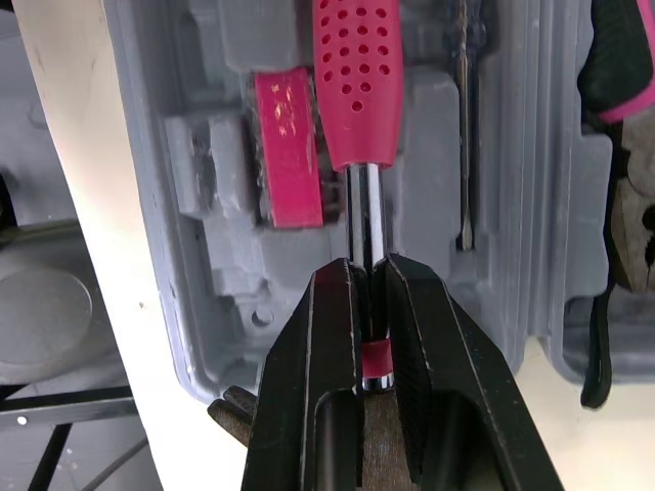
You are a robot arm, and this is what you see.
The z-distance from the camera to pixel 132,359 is 158 mm.
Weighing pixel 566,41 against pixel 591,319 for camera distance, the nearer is pixel 566,41.
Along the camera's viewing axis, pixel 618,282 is 133 mm out.
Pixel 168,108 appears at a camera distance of 120 mm.
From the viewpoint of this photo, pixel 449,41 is 118 mm away.
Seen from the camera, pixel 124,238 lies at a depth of 147 mm.
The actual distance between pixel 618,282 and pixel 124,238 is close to 175 mm.
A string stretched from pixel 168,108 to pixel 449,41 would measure 87 mm.
